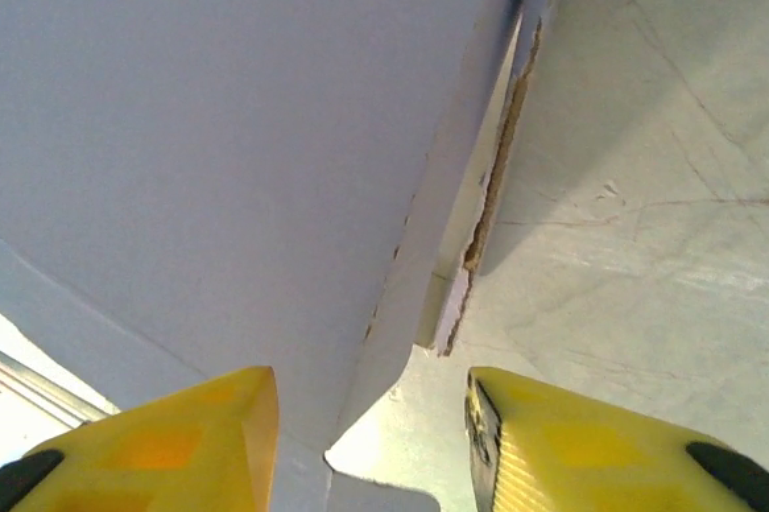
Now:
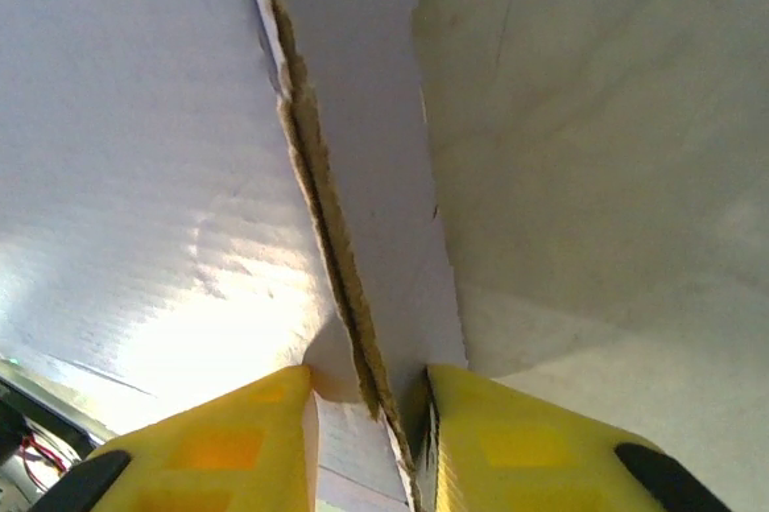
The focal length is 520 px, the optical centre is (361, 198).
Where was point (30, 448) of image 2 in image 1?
out of view
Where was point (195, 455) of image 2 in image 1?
on the gripper
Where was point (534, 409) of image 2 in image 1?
on the gripper
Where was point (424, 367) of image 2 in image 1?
on the gripper
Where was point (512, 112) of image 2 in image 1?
[642, 273]
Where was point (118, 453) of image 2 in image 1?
on the gripper
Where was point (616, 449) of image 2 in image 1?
on the gripper
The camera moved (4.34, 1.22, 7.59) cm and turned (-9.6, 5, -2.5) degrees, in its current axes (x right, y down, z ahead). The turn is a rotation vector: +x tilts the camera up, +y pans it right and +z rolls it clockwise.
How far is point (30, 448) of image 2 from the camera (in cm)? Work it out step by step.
Match in image 1: out of view, so can't triangulate
Depth ≈ 41.7 cm
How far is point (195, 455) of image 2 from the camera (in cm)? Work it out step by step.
Match in image 1: it moves with the camera, so can't triangulate
Depth ≈ 7.0 cm
